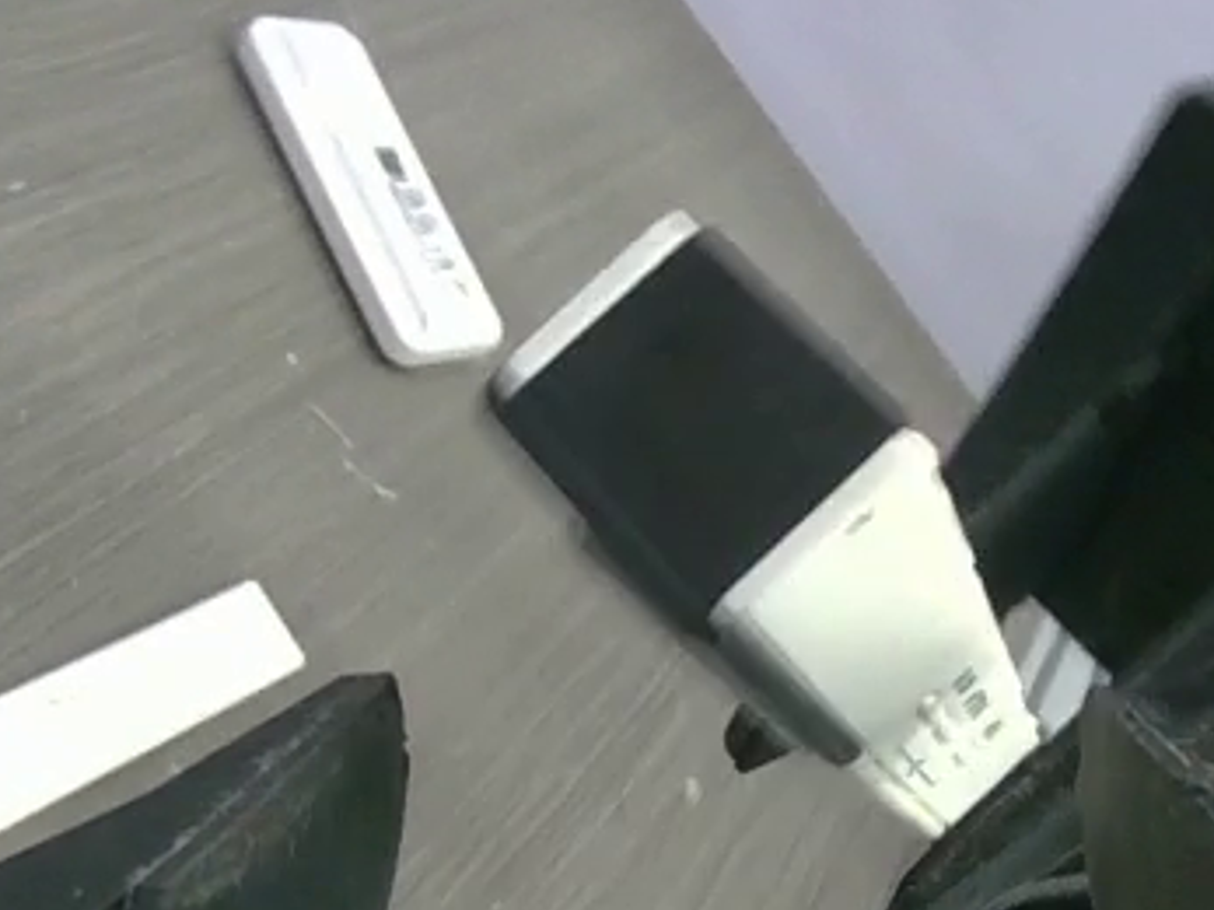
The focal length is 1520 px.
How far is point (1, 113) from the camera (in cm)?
43.9
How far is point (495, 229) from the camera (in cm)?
57.9
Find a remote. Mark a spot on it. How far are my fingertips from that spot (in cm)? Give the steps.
Where the fingertips would meet: at (730, 712), depth ≈ 14.9 cm
Remote: at (344, 145), depth ≈ 51.0 cm
Ahead = object depth - fingertip depth = 51.0 - 14.9 = 36.1 cm
Right of the fingertips ≈ -13.8 cm
Down from the fingertips ≈ -14.7 cm
Total distance = √(ahead² + right² + down²) = √(36.1² + (-13.8)² + (-14.7)²) = 41.3 cm
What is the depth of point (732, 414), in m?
0.12
